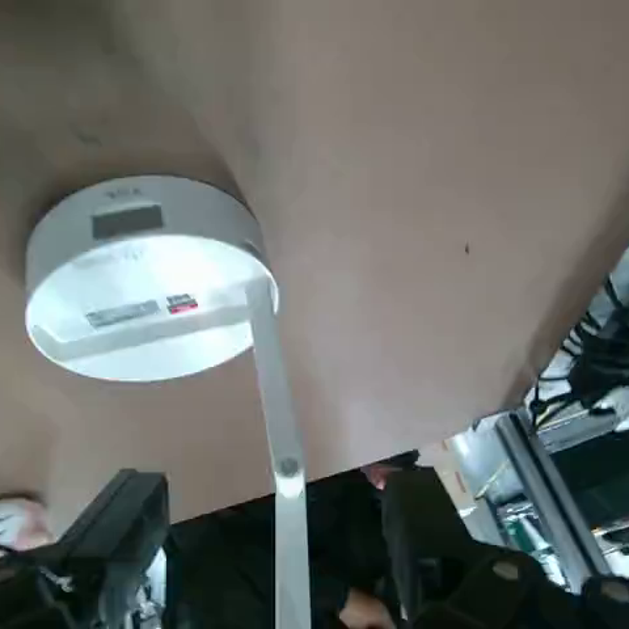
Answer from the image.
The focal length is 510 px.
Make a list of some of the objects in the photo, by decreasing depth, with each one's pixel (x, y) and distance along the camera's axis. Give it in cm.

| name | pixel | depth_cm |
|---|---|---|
| silver metal bar | [581, 558] | 58.7 |
| white round plastic container | [147, 278] | 21.9 |
| silver metal bar | [277, 379] | 21.0 |

